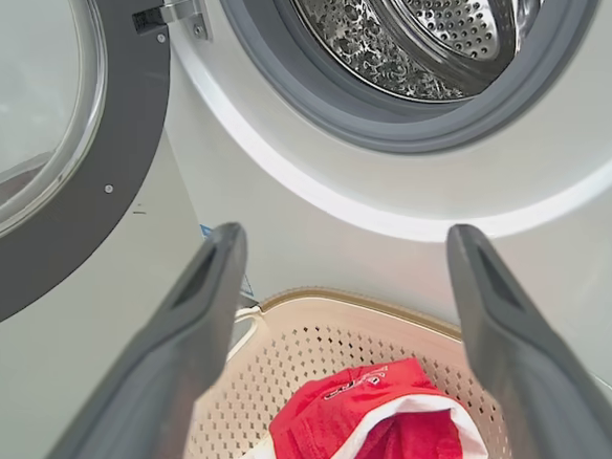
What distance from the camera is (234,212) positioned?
0.614 metres

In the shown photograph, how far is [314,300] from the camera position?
54.9 centimetres

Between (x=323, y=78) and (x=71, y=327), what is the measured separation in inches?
21.78

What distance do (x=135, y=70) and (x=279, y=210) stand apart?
0.203 meters

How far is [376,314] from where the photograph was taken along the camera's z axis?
1.703 feet

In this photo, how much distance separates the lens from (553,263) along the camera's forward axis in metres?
0.381

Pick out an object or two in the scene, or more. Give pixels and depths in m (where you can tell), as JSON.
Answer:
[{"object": "open door", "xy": [134, 129]}, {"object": "basket", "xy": [285, 350], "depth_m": 0.565}]

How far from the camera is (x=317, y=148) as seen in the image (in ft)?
1.632

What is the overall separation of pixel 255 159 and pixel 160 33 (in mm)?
150

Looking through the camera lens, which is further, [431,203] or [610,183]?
[431,203]

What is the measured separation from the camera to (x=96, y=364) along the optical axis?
0.701 m

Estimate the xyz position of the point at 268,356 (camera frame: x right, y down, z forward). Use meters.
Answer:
(-0.041, 0.132, 0.554)

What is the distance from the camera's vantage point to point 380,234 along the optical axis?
0.481 meters

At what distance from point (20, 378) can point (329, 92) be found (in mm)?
574

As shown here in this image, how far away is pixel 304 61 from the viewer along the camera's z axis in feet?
1.582

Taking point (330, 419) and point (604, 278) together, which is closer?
point (604, 278)

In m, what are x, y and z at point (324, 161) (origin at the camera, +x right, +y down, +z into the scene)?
(0.016, -0.066, 0.501)

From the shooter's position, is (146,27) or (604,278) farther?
(146,27)
